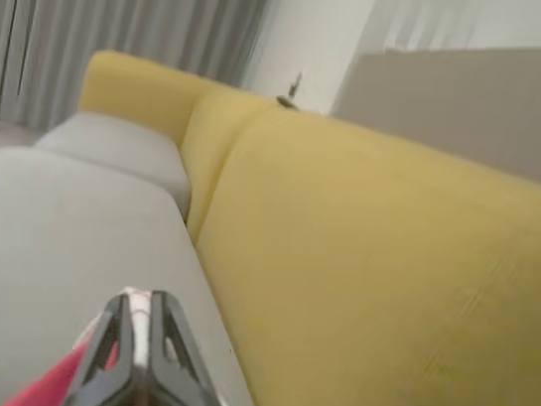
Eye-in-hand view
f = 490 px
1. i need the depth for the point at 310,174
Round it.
About 84 cm.
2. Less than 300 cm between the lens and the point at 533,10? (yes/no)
yes
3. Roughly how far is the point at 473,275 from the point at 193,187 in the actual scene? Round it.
It comes to 137 cm.
